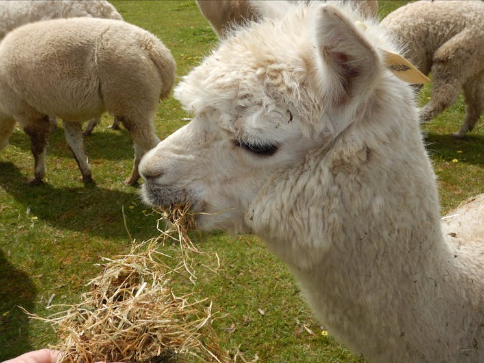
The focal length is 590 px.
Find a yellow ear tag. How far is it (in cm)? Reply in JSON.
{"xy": [400, 65], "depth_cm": 62.0}
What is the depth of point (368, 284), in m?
0.643
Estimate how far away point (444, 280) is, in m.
0.673
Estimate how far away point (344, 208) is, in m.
0.606
